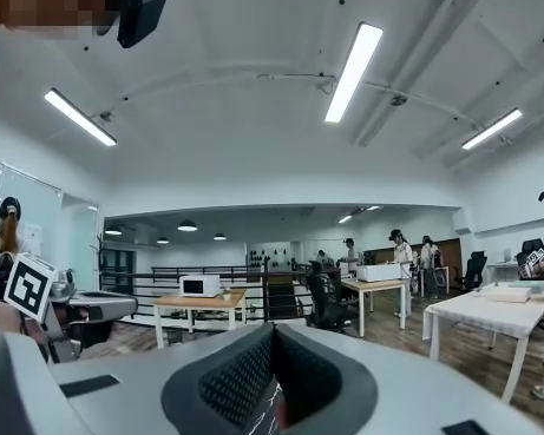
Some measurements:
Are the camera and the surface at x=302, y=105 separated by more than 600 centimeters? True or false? False.
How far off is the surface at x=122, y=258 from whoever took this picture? 416 centimeters.
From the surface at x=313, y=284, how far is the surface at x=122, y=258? 527 centimeters.
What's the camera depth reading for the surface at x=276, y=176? 323 centimeters.
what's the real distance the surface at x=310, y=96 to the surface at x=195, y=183 248 centimeters.
